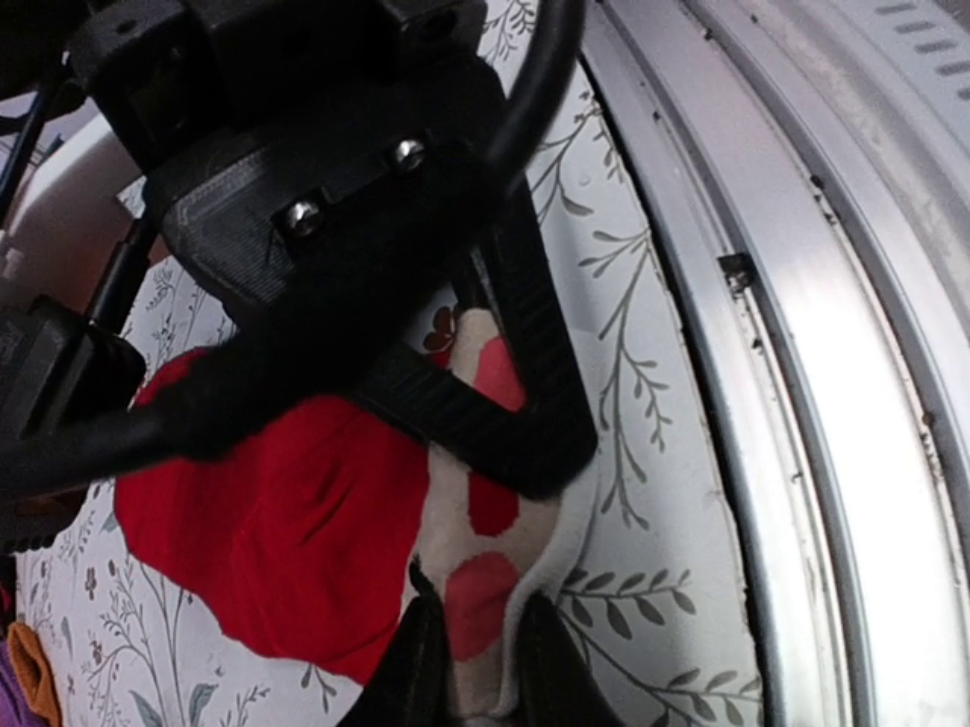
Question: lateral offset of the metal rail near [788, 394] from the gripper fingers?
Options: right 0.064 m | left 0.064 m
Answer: right 0.064 m

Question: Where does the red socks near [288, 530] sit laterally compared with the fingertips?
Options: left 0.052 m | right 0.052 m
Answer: left 0.052 m

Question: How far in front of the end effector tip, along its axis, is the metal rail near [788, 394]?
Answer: 0.020 m

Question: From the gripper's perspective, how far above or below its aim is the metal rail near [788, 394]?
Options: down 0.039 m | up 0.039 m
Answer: up 0.039 m

